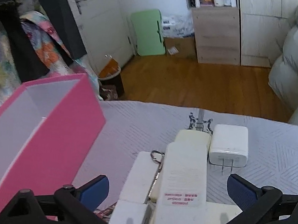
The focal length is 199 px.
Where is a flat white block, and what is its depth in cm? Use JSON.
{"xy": [140, 176], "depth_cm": 26.3}
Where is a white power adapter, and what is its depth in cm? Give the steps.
Pixel: (229, 146)
Edge pixels: (210, 143), (248, 147)
Span in the image = sqrt((248 - 210)**2 + (147 - 143)**2) = 38 px
True span ~ 5.1 cm
Distance from the camera = focal length * true span / span in the image = 199 * 5.1 / 38 = 26.7 cm
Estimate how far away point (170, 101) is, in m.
1.597
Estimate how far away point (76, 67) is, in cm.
108.6
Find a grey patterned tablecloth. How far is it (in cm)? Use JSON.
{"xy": [284, 150], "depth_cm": 26.1}
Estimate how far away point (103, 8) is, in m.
1.669
